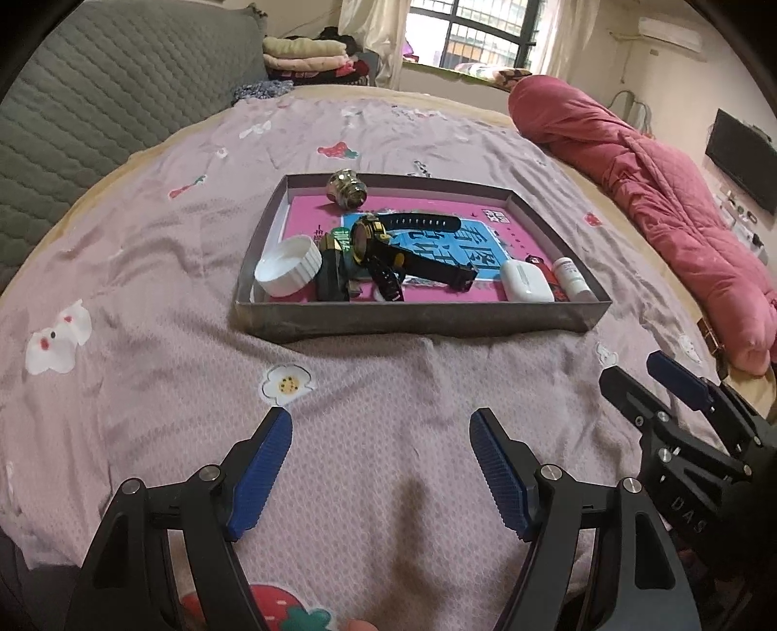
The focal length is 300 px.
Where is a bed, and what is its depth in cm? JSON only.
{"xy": [146, 301], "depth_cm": 19.0}
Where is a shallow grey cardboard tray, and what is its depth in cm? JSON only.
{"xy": [418, 323], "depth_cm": 19.5}
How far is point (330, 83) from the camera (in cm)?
131.0
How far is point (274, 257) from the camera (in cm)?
21.7
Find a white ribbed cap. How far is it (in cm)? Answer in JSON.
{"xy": [289, 267], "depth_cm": 19.3}
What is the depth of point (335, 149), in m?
0.452
